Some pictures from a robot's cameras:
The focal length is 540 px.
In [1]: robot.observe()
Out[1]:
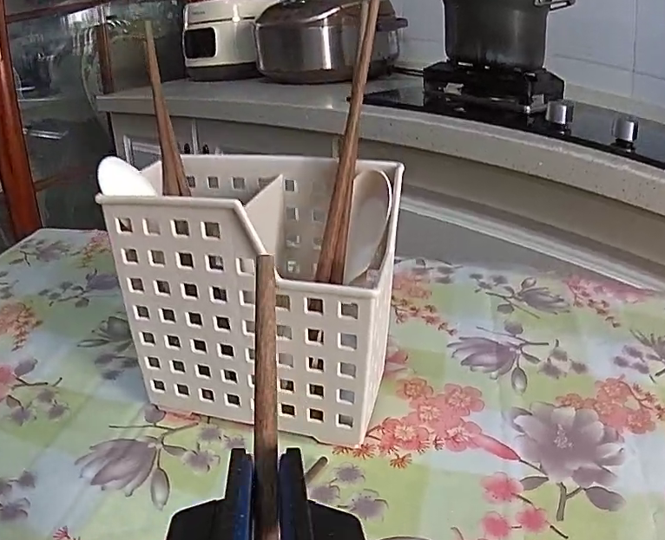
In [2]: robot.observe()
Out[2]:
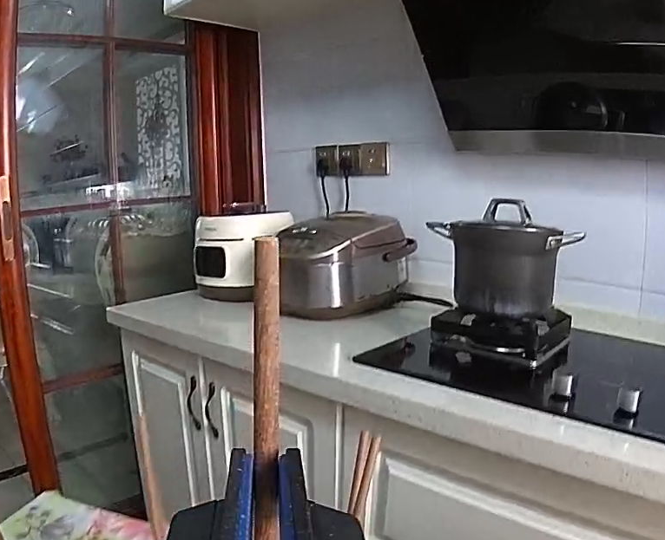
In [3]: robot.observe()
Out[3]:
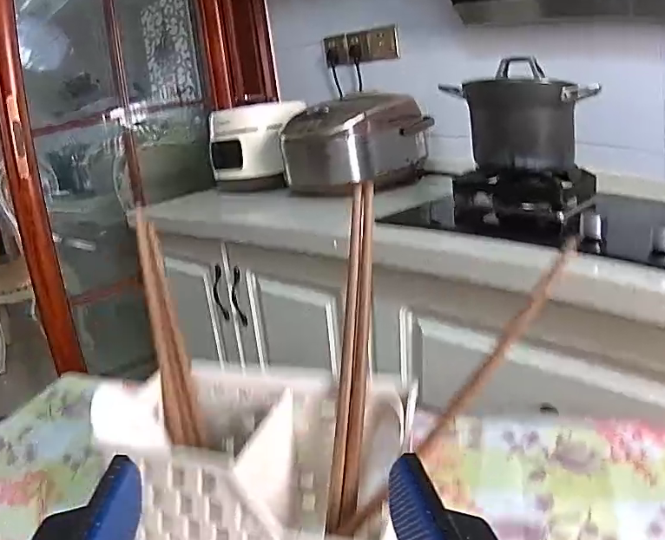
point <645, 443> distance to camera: 41.3 centimeters.
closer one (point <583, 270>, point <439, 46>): Point <583, 270>.
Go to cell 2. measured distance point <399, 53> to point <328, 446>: 101.1 centimeters.
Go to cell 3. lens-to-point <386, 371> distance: 88.1 centimeters.
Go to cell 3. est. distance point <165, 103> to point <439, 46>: 84.7 centimeters.
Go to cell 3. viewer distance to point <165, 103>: 156.7 centimeters.
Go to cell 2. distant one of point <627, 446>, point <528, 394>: Point <528, 394>.
